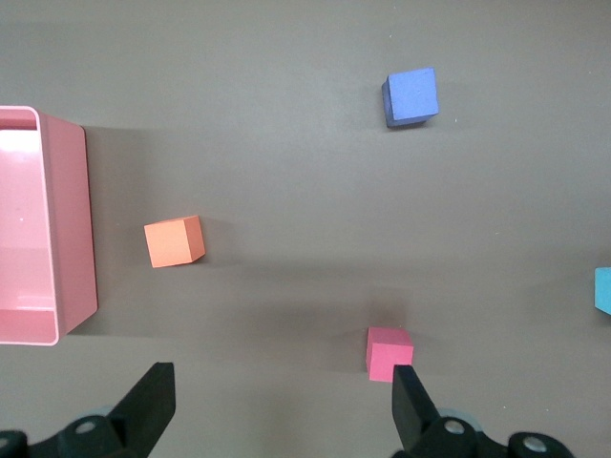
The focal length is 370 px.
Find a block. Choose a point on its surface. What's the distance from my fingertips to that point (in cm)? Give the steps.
Where the fingertips would meet: at (285, 373), depth ≈ 16.4 cm
Block: at (175, 240), depth ≈ 52.1 cm
Ahead = object depth - fingertip depth = 52.1 - 16.4 = 35.7 cm
Right of the fingertips ≈ -17.8 cm
Down from the fingertips ≈ -5.1 cm
Total distance = √(ahead² + right² + down²) = √(35.7² + (-17.8)² + (-5.1)²) = 40.2 cm
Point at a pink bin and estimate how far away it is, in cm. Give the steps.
Position in the image: (62, 305)
Edges: (48, 116), (48, 344)
Size in pixels = 344 - 116 = 228 px
True size ≈ 31.2 cm
Distance = focal length × true size / size in pixels = 370 × 31.2 / 228 = 50.6 cm
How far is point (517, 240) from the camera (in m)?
0.55
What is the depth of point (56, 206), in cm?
50.3
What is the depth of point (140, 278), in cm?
59.7
